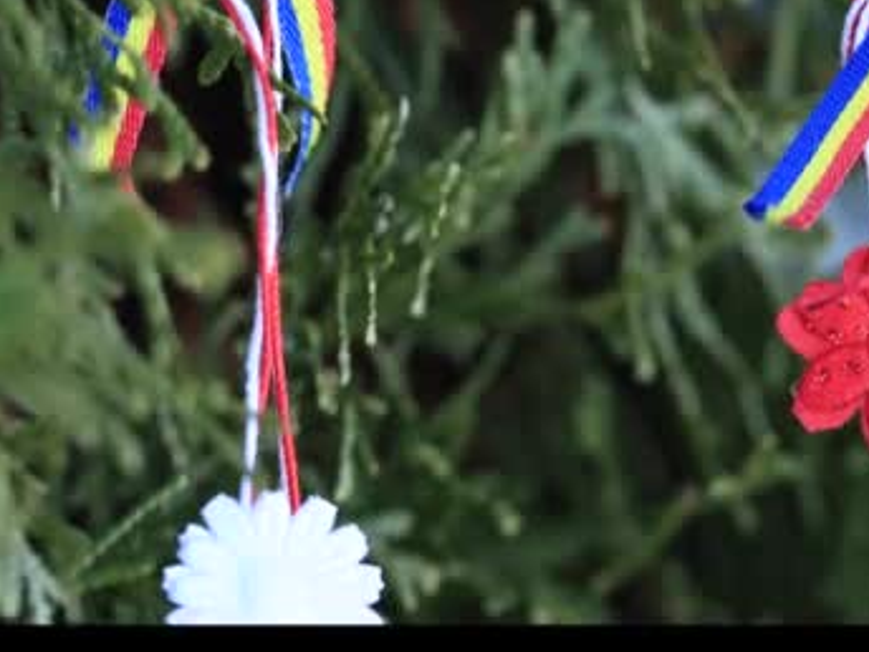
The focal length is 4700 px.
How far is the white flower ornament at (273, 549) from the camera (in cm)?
46.8
